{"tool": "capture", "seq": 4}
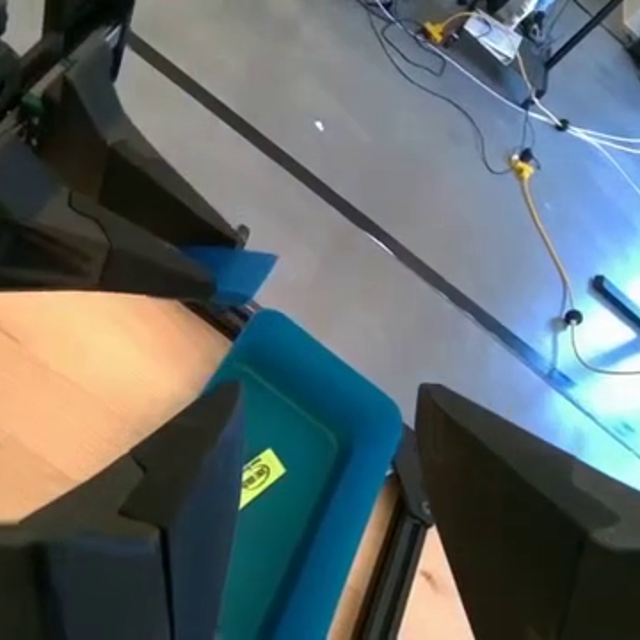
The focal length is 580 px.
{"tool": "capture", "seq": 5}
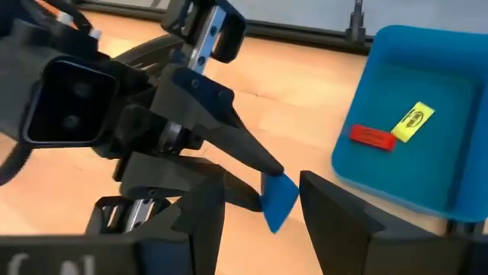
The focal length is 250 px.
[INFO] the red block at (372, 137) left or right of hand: right
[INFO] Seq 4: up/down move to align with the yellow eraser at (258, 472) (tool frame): down 7 inches
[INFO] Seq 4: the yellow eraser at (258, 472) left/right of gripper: left
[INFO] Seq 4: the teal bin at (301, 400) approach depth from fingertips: 11 inches
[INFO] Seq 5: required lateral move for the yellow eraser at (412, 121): right
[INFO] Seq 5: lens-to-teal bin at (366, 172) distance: 12 inches
